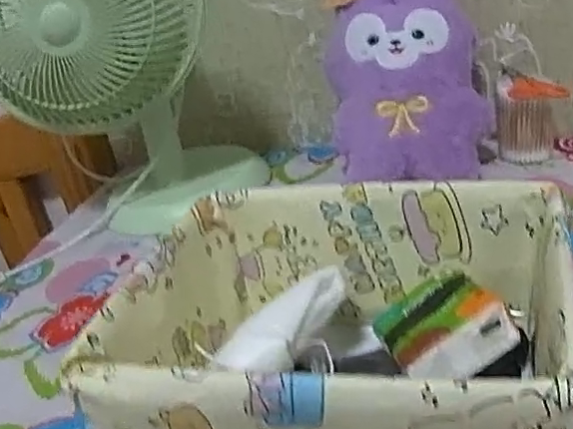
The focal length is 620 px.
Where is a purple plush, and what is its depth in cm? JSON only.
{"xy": [404, 72], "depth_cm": 48.5}
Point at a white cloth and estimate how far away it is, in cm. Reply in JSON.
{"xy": [280, 321], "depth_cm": 26.8}
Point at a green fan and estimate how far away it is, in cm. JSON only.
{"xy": [85, 32], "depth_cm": 38.5}
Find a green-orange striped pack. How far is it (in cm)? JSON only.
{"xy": [444, 326], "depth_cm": 26.3}
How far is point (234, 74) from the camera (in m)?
0.620
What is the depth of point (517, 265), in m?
0.313
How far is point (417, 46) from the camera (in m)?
0.487
